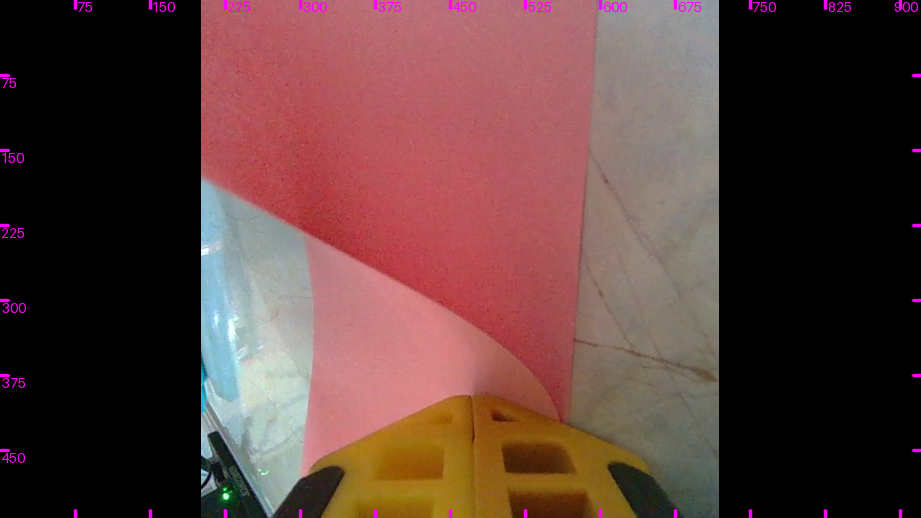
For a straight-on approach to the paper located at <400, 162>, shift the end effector 1.4 cm left and 5.4 cm up.
